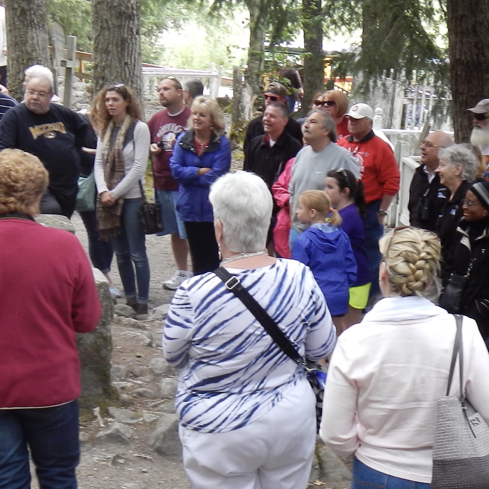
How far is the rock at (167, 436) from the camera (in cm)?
655.1
